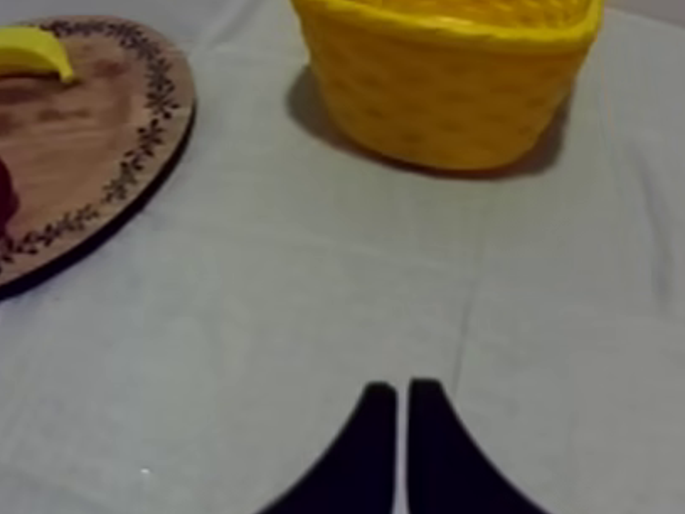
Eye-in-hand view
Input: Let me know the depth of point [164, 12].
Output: About 52.3 cm.
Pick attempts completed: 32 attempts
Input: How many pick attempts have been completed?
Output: 32 attempts have been completed.
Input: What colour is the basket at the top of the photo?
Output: Yellow
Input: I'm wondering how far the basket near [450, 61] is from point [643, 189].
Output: About 16.4 cm apart.
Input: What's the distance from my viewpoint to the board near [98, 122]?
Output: Around 41.7 cm.
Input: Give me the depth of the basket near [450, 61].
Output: About 31.6 cm.
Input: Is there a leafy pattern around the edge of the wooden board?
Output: Yes, there is.
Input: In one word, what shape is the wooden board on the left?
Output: Round
